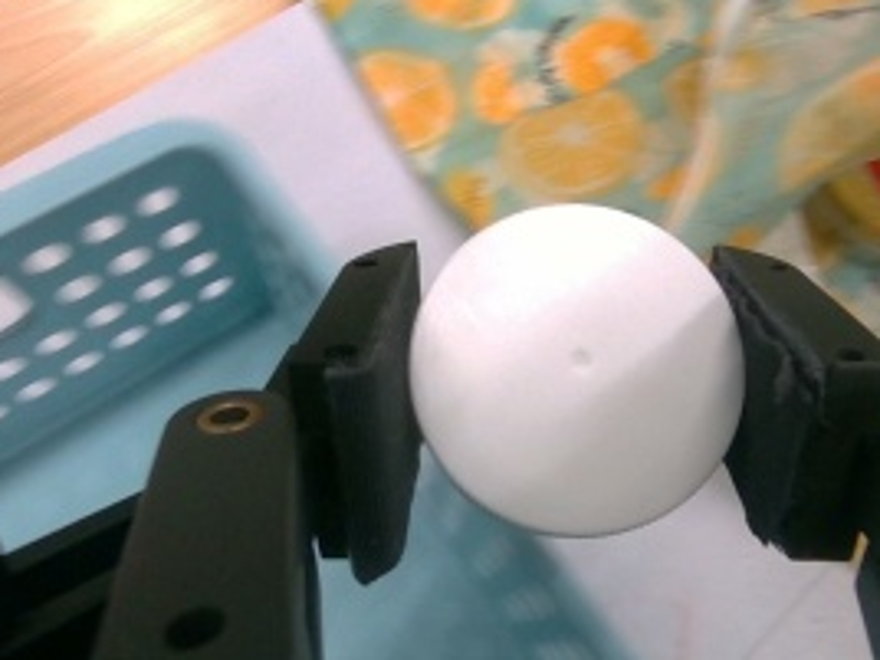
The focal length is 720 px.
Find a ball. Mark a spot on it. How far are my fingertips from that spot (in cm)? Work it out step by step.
Where the fingertips would meet: at (546, 340), depth ~ 10.8 cm
Ball: at (576, 369), depth ~ 8.3 cm
Ahead = object depth - fingertip depth = 8.3 - 10.8 = -2.5 cm
Right of the fingertips ~ 0.2 cm
Down from the fingertips ~ 0.4 cm
Straight-line distance = sqrt(ahead**2 + right**2 + down**2) = sqrt((-2.5)**2 + 0.2**2 + 0.4**2) = 2.5 cm
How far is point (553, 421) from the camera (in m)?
0.081
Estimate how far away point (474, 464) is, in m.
0.083
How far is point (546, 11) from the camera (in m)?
0.304
